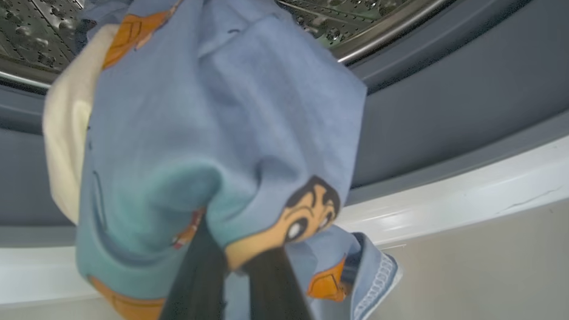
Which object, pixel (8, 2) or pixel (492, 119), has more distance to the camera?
Pixel (8, 2)
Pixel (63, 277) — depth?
174 mm
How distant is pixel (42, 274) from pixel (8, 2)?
258 mm
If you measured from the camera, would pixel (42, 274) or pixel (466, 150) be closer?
Pixel (466, 150)
